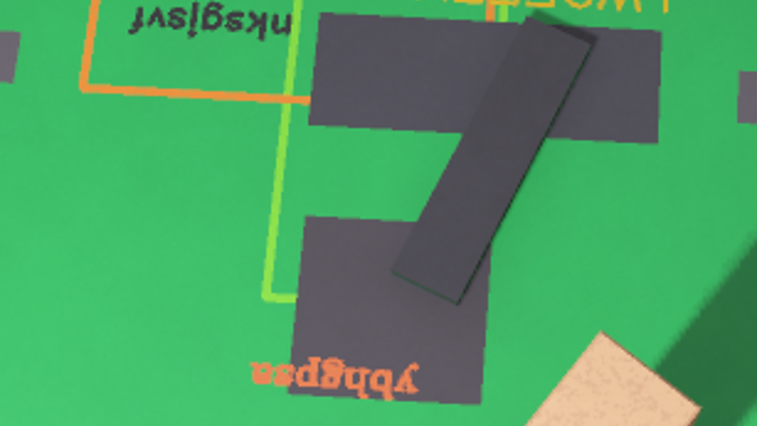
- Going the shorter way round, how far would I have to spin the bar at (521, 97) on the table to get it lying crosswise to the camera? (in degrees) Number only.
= 62
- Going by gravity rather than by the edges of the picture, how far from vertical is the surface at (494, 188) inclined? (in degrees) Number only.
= 90
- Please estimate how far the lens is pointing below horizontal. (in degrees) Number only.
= 73
